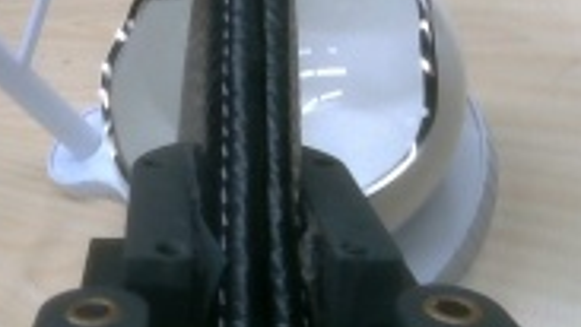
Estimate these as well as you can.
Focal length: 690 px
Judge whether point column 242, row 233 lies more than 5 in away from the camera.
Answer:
Nope.
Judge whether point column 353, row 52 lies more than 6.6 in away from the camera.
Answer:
Yep.
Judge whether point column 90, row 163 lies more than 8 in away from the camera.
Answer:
Yep.
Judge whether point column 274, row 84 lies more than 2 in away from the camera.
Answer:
Yep.
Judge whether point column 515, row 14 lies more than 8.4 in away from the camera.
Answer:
Yep.
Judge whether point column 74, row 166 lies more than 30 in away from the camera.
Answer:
Nope.
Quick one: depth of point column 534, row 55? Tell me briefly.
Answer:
Its depth is about 12.8 in.
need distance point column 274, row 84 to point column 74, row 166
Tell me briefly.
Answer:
They're about 12.6 in apart.
